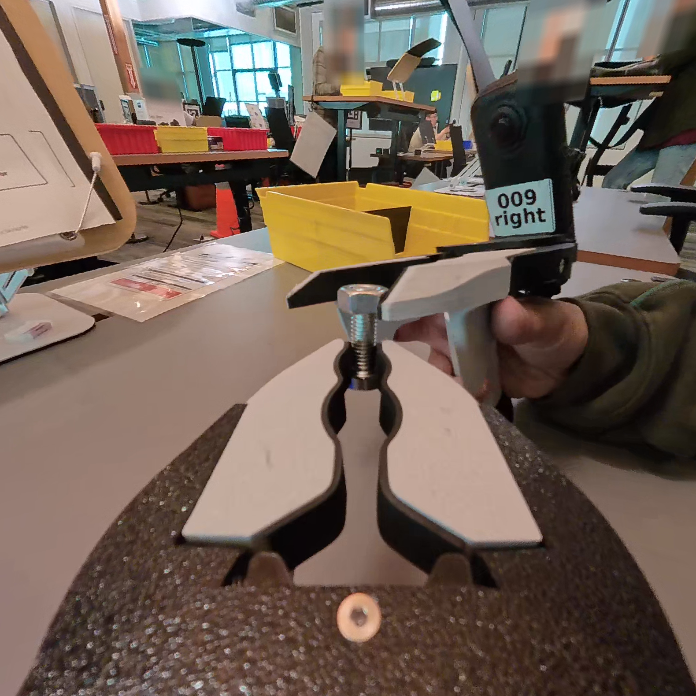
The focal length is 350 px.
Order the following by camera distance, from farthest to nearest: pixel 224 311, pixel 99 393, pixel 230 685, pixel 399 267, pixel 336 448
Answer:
pixel 224 311 > pixel 99 393 > pixel 399 267 > pixel 336 448 > pixel 230 685

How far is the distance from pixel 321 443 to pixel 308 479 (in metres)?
0.010

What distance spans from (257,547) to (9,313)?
49.9 centimetres

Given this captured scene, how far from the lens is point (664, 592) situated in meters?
0.155

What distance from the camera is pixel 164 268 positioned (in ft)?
1.848

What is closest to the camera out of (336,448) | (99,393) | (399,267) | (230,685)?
(230,685)

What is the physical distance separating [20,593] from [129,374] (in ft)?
0.597

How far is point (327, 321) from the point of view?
408mm

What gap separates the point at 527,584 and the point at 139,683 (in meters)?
0.055

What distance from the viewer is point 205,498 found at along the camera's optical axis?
68 millimetres

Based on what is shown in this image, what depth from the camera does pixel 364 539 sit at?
0.592 feet

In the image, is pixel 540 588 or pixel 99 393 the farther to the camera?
pixel 99 393

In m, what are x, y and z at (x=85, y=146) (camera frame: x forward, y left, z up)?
(0.341, 0.234, 0.177)

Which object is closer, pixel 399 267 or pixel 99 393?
pixel 399 267

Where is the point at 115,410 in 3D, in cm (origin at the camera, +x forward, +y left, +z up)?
(27.2, 17.5, -4.9)

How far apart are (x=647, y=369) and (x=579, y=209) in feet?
3.387

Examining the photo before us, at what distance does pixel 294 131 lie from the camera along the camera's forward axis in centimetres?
405.1

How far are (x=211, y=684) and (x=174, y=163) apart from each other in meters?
2.192

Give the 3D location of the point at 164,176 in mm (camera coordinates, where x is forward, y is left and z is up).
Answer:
(1743, 843, 779)

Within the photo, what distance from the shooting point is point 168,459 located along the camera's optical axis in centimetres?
23.0

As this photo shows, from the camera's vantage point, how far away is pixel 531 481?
0.229 feet

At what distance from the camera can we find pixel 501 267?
136 mm

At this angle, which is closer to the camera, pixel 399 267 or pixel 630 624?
pixel 630 624
